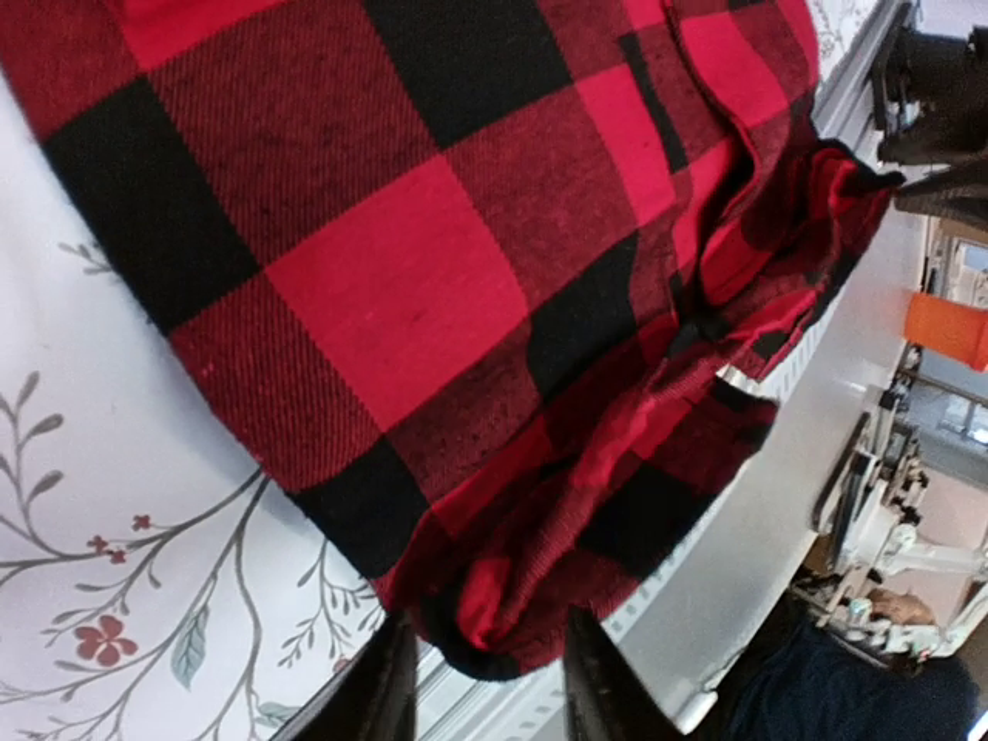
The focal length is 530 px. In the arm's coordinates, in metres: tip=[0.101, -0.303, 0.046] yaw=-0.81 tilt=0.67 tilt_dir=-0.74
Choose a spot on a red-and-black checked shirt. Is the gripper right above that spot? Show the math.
Red-and-black checked shirt: pixel (454, 247)
Spot straight below the gripper: (398, 535)
Offset right in the image ≈ 0.015 m
Offset up in the image ≈ 0.066 m
Image right, in the arm's axes = (cos(yaw), sin(yaw)) = (cos(-0.81), sin(-0.81)) = (0.689, -0.724)
Image up, in the arm's axes = (-sin(yaw), cos(yaw)) = (0.724, 0.689)
Move = offset right * image right + offset up * image up = 0.015 * (0.689, -0.724) + 0.066 * (0.724, 0.689) = (0.058, 0.035) m
Target = tip + move = (0.101, -0.303) + (0.058, 0.035) = (0.159, -0.268) m
Length of the move = sqrt(0.058^2 + 0.035^2) = 0.068 m
Lined up (within 0.02 m)? 0.068 >= 0.02, so no
